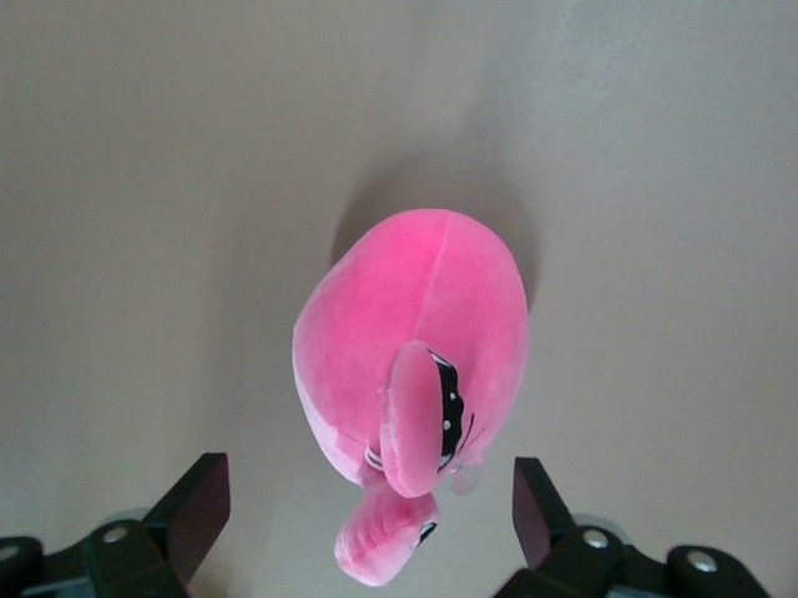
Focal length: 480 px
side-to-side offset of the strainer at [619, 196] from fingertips I can't see the strainer here.
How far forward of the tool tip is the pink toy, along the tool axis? The pink toy: 7.6 centimeters.
